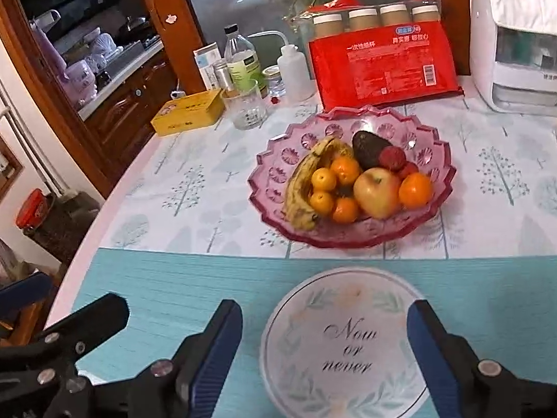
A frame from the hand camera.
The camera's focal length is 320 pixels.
Relative to the pink bowl @ 421,145, the orange @ 416,189 is, in the camera's directions, 3.6 cm left, 7.5 cm down and 8.3 cm back.
As the camera sees it, getting the white plate @ 338,366 to the orange @ 416,189 takes a move of 9.1 cm right, 19.3 cm up and 3.9 cm forward.
